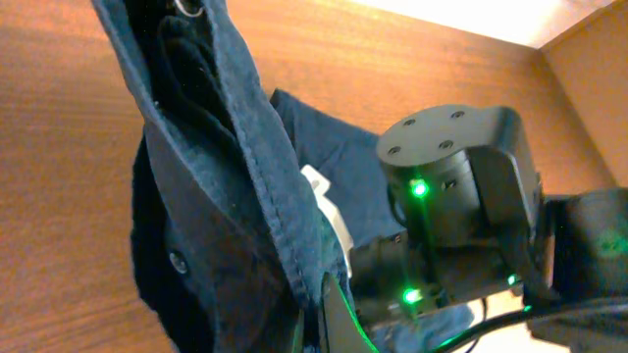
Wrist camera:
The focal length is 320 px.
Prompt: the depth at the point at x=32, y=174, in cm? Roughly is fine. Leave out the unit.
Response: 24

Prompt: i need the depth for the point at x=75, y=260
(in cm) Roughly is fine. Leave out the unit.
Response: 24

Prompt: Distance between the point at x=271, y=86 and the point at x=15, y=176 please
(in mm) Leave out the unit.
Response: 252

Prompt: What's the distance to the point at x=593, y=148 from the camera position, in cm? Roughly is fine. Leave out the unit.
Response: 79

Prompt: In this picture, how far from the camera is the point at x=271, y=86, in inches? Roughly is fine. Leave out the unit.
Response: 15

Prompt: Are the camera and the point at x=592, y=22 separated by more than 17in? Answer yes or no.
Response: Yes

